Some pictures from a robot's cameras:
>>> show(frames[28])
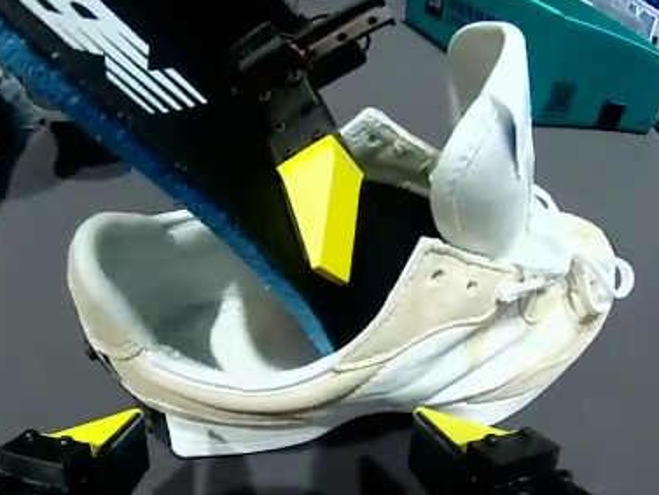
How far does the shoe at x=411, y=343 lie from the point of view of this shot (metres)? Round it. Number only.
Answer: 0.11
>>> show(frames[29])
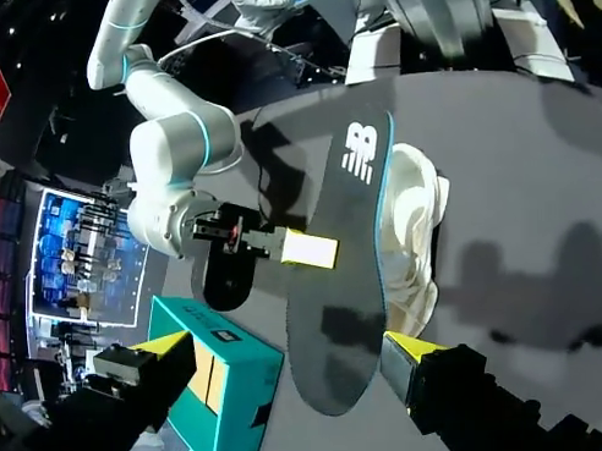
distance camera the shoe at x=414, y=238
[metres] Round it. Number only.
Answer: 0.27
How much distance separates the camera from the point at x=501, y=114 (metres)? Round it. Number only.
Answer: 0.31
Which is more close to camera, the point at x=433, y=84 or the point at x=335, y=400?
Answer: point at x=335, y=400
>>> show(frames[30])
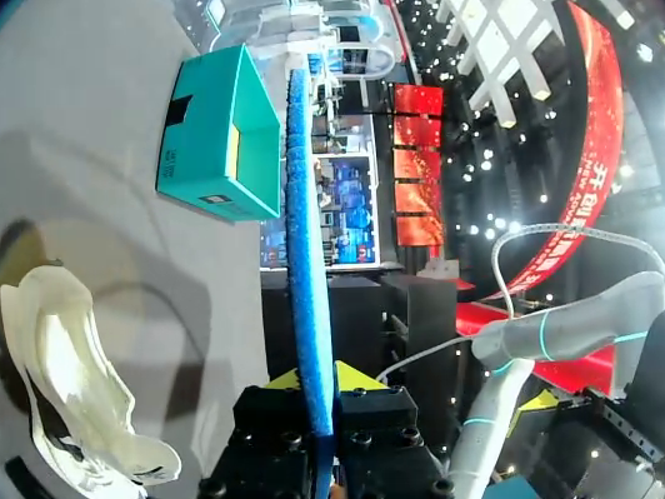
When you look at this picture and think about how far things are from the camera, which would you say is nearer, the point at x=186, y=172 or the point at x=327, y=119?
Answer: point at x=186, y=172
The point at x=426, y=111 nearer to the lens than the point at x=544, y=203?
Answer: no
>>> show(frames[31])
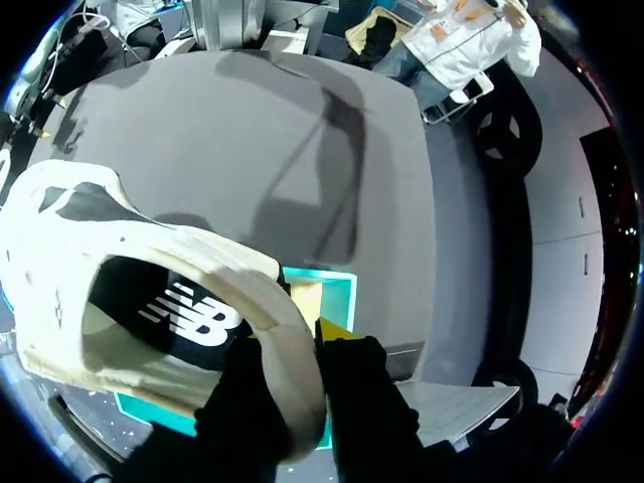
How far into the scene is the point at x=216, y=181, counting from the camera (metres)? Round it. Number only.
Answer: 0.38
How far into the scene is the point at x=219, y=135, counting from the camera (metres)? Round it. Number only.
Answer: 0.39
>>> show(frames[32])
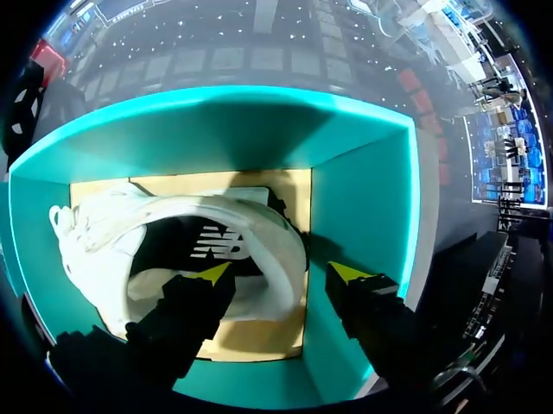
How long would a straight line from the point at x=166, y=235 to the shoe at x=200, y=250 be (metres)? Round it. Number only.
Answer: 0.03
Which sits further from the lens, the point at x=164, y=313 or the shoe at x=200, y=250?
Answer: shoe at x=200, y=250
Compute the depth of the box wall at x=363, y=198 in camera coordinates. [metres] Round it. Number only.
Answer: 0.10
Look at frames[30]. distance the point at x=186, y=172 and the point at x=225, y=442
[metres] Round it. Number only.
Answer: 0.62
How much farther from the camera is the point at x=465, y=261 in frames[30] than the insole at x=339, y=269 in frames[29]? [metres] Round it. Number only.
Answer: 6.17
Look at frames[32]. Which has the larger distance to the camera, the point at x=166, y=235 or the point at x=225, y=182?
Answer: point at x=225, y=182
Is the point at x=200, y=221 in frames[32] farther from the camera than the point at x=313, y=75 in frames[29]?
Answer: no
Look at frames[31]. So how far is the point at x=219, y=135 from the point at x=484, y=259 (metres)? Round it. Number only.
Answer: 2.10
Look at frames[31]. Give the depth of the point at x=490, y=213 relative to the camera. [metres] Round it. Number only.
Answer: 1.56
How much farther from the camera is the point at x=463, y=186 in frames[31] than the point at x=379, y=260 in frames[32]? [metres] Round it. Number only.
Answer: 1.43
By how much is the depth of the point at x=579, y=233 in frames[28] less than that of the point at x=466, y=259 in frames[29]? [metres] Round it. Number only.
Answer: 0.14
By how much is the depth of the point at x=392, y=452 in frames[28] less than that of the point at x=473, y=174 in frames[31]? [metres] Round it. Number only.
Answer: 1.42
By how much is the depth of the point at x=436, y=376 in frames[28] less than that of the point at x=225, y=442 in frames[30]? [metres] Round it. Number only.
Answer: 0.36
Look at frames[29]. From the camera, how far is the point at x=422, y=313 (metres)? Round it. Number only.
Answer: 0.32
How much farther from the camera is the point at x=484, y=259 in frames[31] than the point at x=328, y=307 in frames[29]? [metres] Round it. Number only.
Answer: 1.28
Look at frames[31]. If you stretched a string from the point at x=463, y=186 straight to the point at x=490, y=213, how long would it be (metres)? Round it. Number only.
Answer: 0.48
